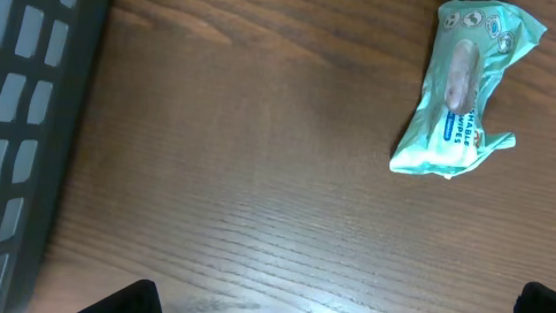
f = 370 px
Align with the green packet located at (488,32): left or right?
=> Right
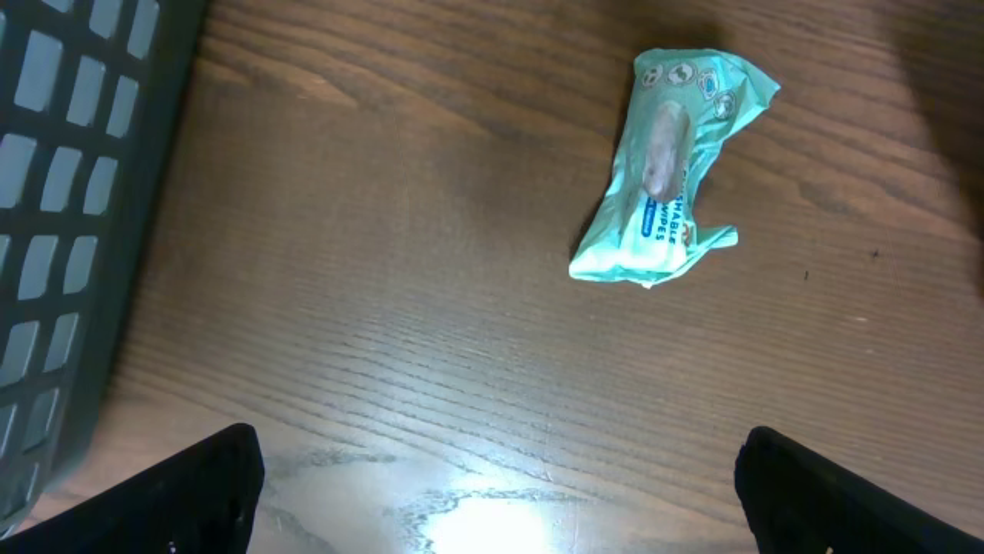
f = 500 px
Align with the green packet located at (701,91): left or right?
=> Right
